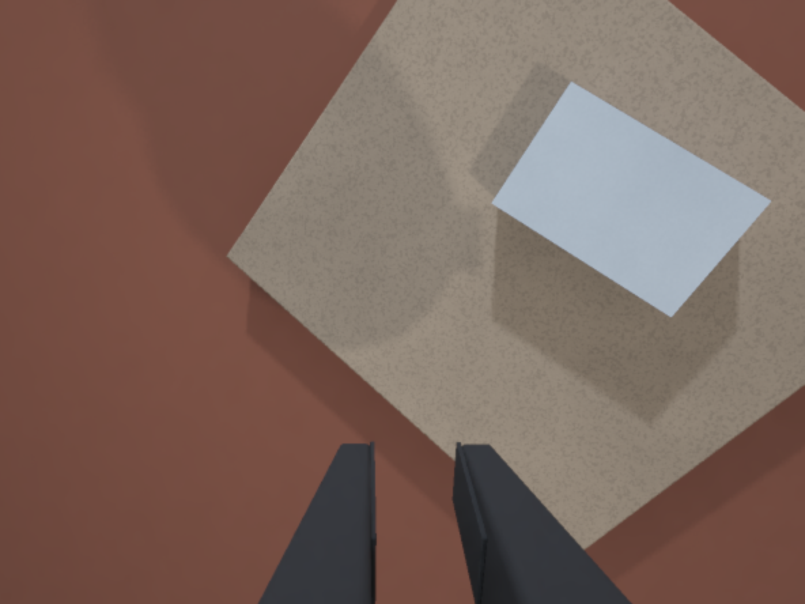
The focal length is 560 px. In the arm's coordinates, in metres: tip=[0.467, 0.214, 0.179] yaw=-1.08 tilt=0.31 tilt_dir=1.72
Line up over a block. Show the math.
Block: pixel (627, 200)
Where the gripper would land: (463, 358)
Error right in the picture ~ 0.044 m
Error up in the picture ~ 0.054 m
Picture right, in the arm's axes = (cos(yaw), sin(yaw)) = (cos(-1.08), sin(-1.08)) = (0.471, -0.882)
Picture up, in the arm's axes = (-sin(yaw), cos(yaw)) = (0.882, 0.471)
Move = error right * picture right + error up * picture up = 0.044 * (0.471, -0.882) + 0.054 * (0.882, 0.471) = (0.068, -0.013) m
Target = tip + move = (0.467, 0.214) + (0.068, -0.013) = (0.535, 0.201) m
Length of the move = sqrt(0.068**2 + (-0.013)**2) = 0.069 m
Lined up before the move (within 0.02 m)? 0.069 >= 0.02, so no
